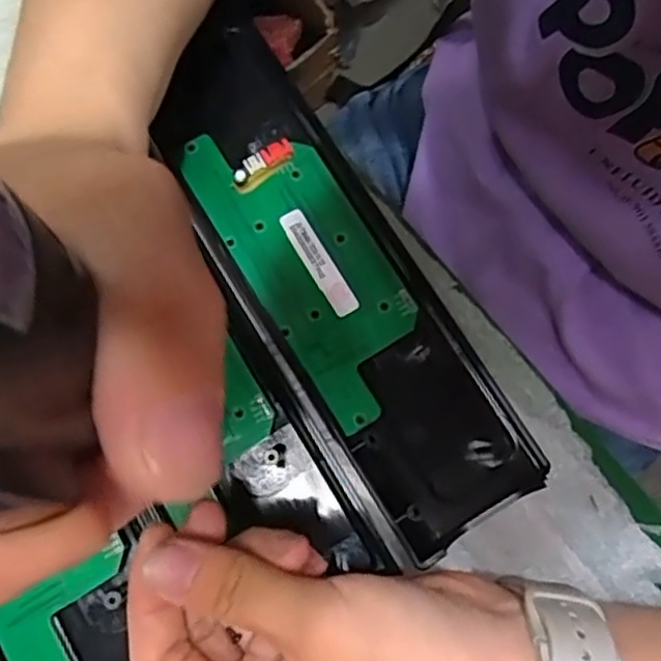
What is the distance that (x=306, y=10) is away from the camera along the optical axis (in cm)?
96.0

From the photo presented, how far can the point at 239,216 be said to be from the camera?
11.17 inches

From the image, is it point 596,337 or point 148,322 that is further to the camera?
point 596,337

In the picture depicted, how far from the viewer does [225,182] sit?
28.6cm

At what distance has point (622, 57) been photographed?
24.7 centimetres

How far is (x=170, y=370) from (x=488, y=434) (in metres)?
0.211

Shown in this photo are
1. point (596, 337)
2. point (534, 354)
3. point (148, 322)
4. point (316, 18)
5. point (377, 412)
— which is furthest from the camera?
point (316, 18)

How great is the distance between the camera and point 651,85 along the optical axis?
25.4cm

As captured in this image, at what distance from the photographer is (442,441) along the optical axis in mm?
282

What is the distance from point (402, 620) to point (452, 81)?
340mm

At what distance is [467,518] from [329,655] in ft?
0.318

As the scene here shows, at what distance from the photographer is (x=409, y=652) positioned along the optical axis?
0.629ft

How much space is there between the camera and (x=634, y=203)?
300mm

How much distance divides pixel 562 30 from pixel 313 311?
147 millimetres

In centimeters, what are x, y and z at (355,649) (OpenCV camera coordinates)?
(0.7, 8.6, 19.1)

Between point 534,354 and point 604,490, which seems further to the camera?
point 534,354

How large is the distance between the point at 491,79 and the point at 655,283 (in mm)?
122

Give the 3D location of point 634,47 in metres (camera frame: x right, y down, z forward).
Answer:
(0.109, -0.101, 0.239)

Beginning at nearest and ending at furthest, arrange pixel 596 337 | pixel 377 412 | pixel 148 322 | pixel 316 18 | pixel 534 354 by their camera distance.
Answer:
pixel 148 322
pixel 377 412
pixel 596 337
pixel 534 354
pixel 316 18

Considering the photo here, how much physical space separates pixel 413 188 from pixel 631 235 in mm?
168

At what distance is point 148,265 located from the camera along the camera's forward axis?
10.0 cm

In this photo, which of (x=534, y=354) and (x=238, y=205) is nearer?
(x=238, y=205)

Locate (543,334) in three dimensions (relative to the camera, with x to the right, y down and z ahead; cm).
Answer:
(12.9, 0.2, 41.7)
